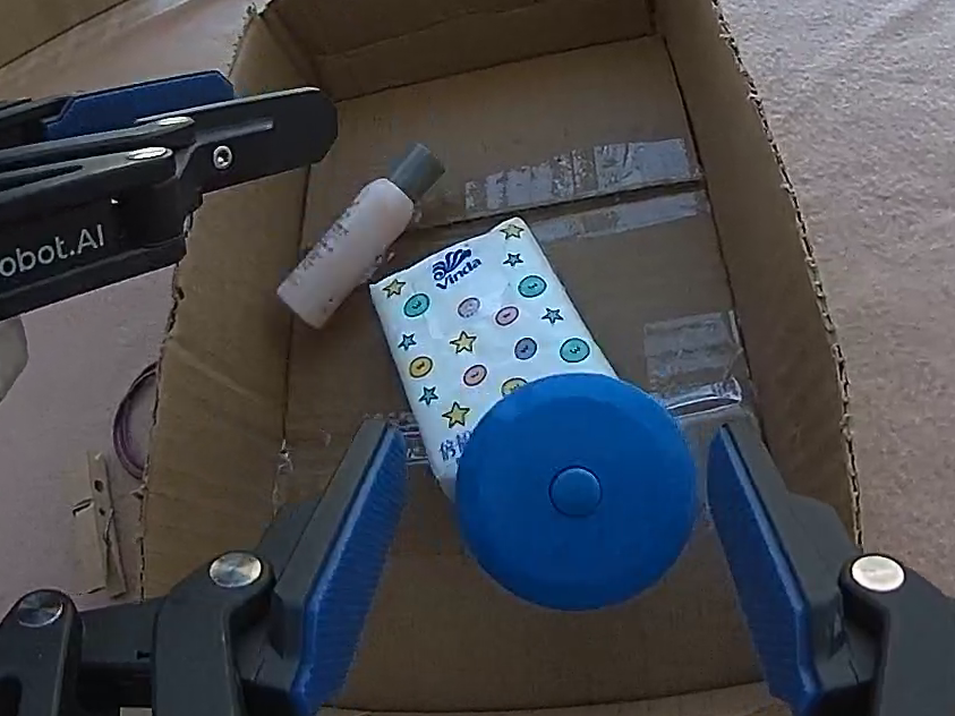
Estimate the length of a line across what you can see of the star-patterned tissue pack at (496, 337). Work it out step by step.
Real size ≈ 5.3 cm
Endpoints: (405, 391), (567, 295)
Size in pixels = sqrt((567 - 405)^2 + (391 - 295)^2) = 188 px
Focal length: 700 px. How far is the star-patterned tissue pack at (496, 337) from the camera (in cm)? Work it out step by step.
Depth = focal length * real size / size in pixels = 700 * 5.3 / 188 = 19.7 cm
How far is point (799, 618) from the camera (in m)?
0.070
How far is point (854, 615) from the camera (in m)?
0.071
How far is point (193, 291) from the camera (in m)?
0.193
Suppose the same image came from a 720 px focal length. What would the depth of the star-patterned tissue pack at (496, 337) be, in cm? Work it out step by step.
Depth = focal length * real size / size in pixels = 720 * 5.3 / 188 = 20.3 cm
